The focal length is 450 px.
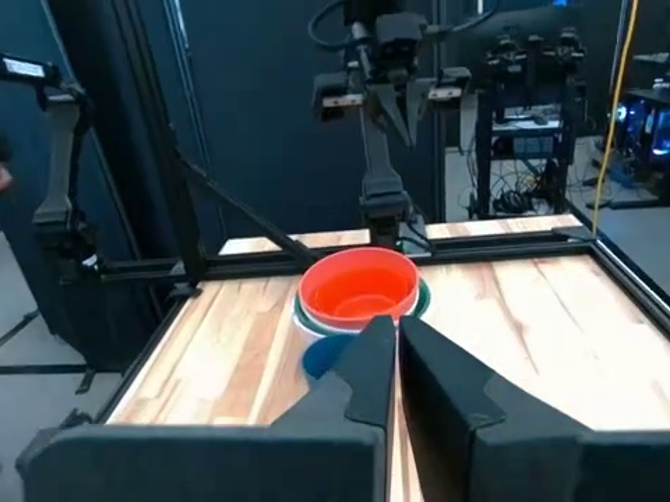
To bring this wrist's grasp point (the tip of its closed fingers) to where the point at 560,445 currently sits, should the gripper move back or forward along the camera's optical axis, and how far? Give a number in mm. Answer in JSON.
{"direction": "back", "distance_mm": 69}

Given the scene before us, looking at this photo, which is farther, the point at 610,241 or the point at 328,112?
the point at 610,241

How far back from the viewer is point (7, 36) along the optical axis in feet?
4.895

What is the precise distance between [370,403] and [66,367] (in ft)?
8.747

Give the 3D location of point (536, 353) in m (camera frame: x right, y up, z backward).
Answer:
(0.267, -0.136, -0.585)

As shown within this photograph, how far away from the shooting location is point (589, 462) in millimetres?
35

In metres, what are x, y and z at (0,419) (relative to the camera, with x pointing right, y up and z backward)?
(-1.454, -0.733, -1.998)

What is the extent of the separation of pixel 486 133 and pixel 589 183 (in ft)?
4.829

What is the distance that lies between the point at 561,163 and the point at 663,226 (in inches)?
39.61

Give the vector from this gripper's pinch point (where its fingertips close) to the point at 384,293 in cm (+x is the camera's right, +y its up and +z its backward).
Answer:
(5.4, -3.9, -51.1)

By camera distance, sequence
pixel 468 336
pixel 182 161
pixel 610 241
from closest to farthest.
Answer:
pixel 468 336
pixel 182 161
pixel 610 241

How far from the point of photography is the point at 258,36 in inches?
57.74

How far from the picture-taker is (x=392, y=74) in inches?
20.37

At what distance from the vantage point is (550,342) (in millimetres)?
601

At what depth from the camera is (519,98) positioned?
2592 mm

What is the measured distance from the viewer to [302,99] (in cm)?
152.3

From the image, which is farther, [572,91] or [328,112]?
[572,91]

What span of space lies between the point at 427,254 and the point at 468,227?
183mm

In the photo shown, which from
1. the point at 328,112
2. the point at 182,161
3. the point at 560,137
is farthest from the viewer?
the point at 560,137

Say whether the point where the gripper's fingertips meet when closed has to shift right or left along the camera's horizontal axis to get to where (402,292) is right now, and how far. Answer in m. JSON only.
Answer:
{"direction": "right", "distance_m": 0.074}

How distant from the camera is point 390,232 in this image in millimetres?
787

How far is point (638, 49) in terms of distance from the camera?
11.145ft

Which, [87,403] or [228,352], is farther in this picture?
[87,403]

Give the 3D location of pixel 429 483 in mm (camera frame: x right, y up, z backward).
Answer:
(17, -41, -78)

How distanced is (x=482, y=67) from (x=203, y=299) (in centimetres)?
224.6

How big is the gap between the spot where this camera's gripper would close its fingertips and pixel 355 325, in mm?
404

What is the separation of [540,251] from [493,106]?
212.6 cm
